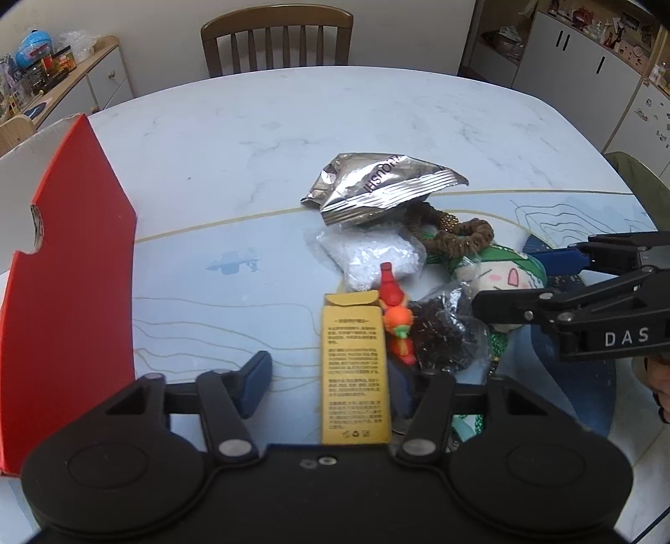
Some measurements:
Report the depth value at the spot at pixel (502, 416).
66 millimeters
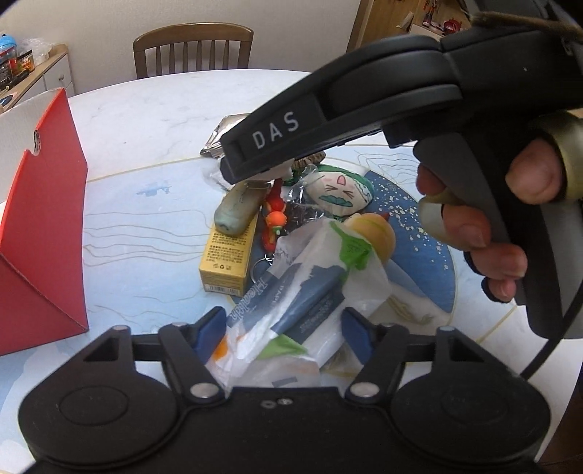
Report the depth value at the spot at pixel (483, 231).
92 millimeters
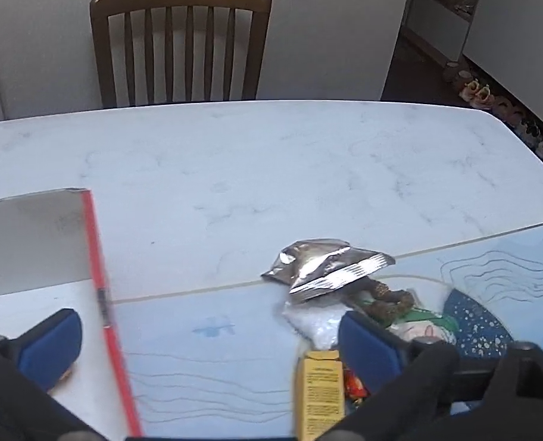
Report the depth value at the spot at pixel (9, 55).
997 millimeters
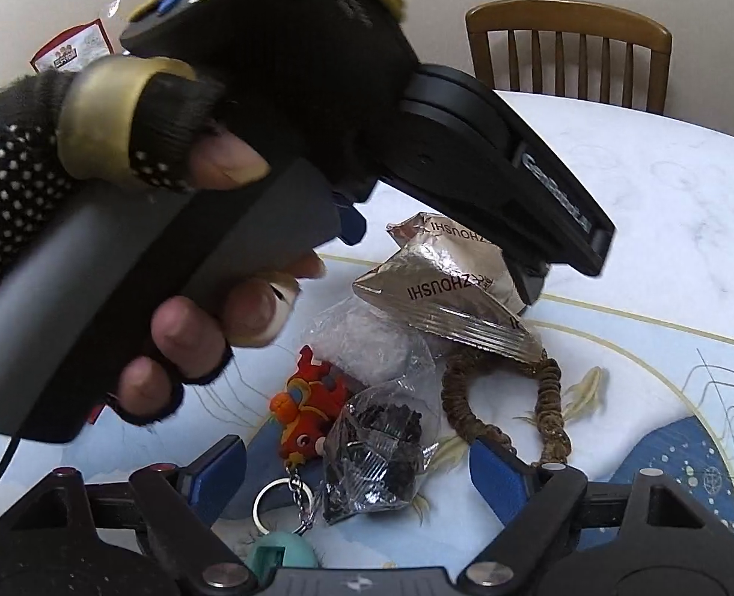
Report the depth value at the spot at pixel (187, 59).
98 millimeters
